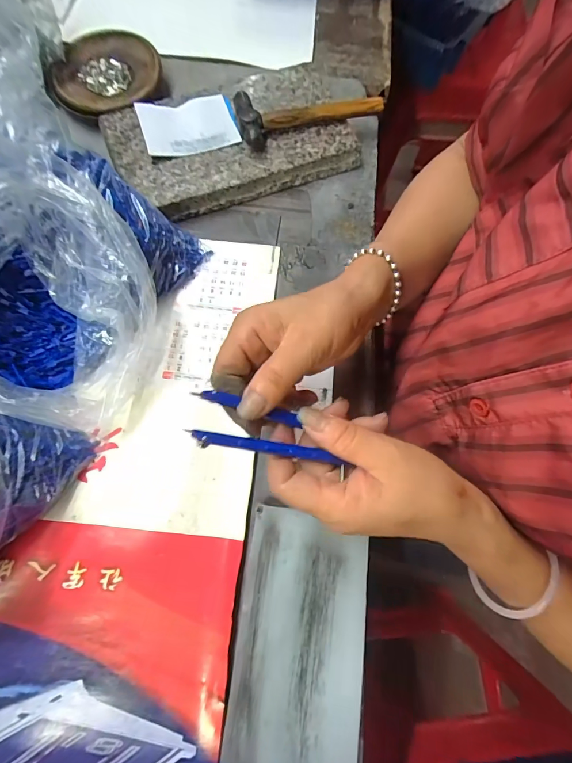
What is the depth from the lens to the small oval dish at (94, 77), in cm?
40.7
